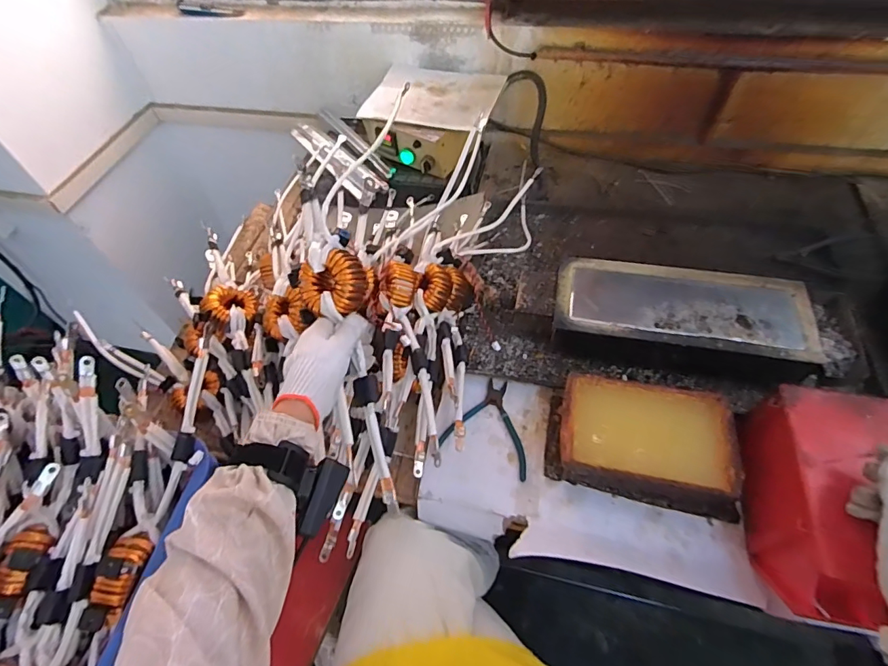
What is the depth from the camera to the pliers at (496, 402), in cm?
64.7
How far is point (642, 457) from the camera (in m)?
0.555
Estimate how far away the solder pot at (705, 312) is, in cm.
67.7
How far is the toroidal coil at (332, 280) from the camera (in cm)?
53.4
